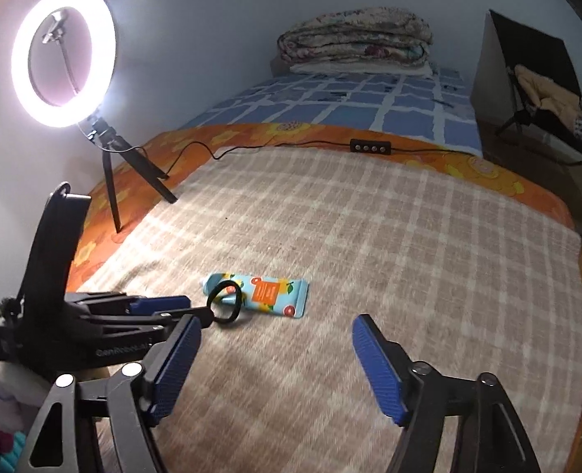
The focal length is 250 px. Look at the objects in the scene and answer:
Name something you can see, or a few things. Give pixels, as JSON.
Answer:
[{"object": "lit ring lamp", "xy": [63, 56]}, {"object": "folded quilt", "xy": [355, 36]}]

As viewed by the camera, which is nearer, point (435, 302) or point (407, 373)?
point (407, 373)

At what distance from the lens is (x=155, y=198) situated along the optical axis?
17.21 inches

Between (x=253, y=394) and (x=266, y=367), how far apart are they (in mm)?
25

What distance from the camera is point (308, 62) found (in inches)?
40.29

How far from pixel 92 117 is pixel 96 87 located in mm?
60

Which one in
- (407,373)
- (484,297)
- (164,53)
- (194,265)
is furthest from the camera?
(164,53)

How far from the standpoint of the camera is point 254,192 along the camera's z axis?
0.356m

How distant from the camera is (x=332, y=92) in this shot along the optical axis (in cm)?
76.1

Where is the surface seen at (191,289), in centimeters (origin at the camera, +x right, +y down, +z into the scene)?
(-10.9, 5.7, 25.9)

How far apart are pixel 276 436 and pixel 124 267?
0.985 feet

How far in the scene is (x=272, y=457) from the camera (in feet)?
0.444

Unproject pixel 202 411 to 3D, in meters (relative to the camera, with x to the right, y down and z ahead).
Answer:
(-0.072, 0.146, 0.166)

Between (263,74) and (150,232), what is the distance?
1.160 meters

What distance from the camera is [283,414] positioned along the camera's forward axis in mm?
159

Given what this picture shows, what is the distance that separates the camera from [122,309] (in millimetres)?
182

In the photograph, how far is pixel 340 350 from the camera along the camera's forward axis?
7.45 inches

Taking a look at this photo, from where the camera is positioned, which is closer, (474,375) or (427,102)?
(474,375)
